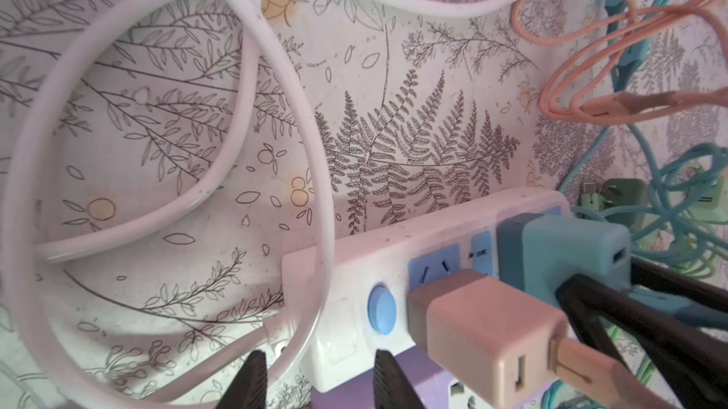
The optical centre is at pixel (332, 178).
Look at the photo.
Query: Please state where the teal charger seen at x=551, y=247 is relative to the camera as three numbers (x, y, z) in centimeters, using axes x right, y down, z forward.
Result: (10.6, 2.3, 13.8)
